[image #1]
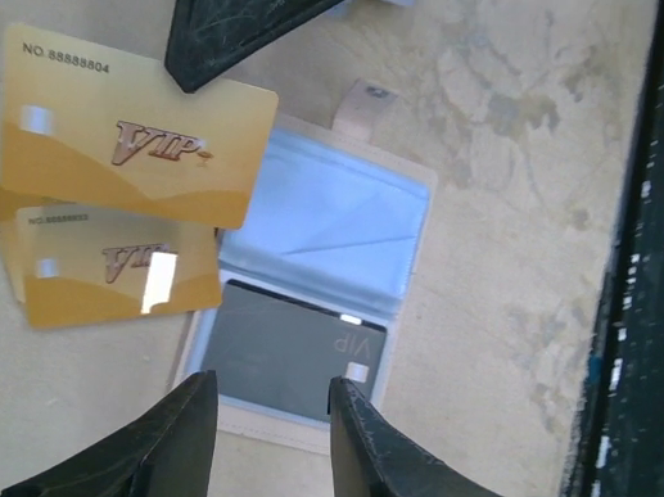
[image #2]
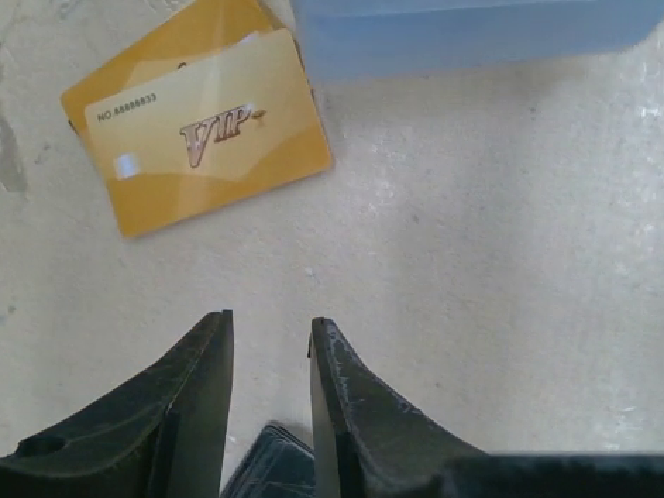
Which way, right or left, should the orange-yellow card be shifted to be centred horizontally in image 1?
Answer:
Right.
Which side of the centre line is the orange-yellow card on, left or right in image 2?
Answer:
Left.
